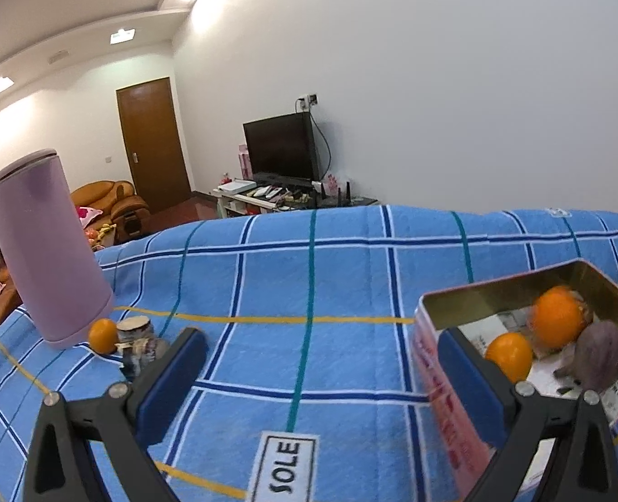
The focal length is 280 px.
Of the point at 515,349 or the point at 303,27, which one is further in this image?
the point at 303,27

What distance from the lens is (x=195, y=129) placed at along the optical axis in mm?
3395

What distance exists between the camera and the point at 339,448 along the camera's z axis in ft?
0.446

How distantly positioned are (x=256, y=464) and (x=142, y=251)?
319mm

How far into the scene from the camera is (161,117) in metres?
3.568

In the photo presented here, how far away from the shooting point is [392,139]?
131.8 centimetres

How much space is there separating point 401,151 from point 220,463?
1.442 m

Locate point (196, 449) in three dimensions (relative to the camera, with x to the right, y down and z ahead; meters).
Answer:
(-0.077, 0.132, 0.139)

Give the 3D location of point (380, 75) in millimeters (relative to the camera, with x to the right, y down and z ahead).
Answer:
(359, -906, 1194)

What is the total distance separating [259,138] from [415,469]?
7.054 feet

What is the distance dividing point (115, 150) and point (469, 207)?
4.426 m

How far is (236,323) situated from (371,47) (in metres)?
1.492

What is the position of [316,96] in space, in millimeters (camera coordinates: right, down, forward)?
(36, -987, 1590)

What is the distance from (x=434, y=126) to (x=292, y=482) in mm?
1360

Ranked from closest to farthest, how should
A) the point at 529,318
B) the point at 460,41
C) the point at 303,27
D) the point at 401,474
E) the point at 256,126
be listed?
the point at 401,474, the point at 529,318, the point at 460,41, the point at 303,27, the point at 256,126

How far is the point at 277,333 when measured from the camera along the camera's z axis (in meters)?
0.238

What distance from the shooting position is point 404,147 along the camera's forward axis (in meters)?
1.284

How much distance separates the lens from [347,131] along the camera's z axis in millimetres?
1522

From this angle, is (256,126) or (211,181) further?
(211,181)

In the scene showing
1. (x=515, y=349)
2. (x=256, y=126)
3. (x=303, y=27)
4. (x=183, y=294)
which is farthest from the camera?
(x=256, y=126)

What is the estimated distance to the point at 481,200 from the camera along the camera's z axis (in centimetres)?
107.4

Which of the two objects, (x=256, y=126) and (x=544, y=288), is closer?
(x=544, y=288)

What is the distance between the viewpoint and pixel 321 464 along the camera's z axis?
0.418 feet
